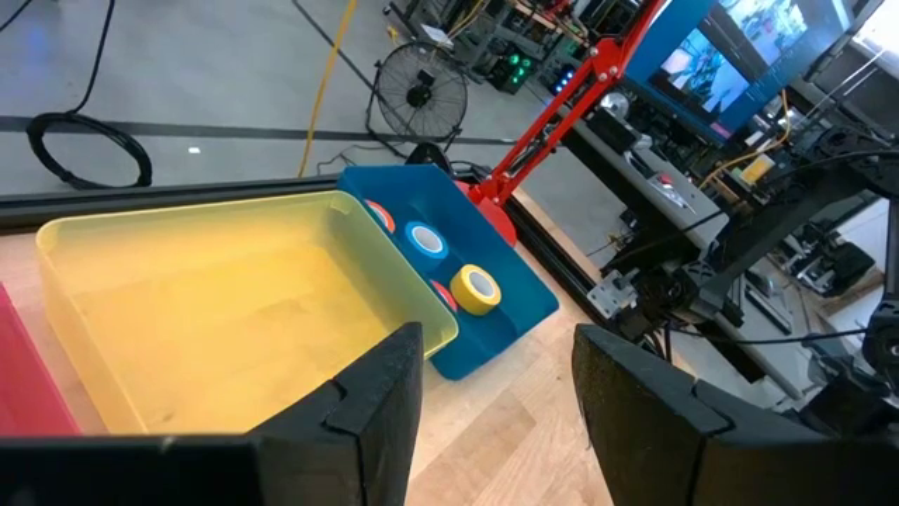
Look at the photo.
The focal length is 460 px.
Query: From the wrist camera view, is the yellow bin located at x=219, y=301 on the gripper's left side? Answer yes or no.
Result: yes
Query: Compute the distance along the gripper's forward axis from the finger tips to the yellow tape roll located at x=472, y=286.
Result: Estimated 40.3 cm.
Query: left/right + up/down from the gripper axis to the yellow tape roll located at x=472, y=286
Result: Go 1.2 cm to the right and 16.2 cm down.
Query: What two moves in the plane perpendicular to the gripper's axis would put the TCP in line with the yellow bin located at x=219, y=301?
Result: The sideways and vertical offset from the gripper's axis to the yellow bin located at x=219, y=301 is 20.0 cm to the left and 10.3 cm down.
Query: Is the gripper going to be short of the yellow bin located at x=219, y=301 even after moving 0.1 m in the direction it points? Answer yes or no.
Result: yes
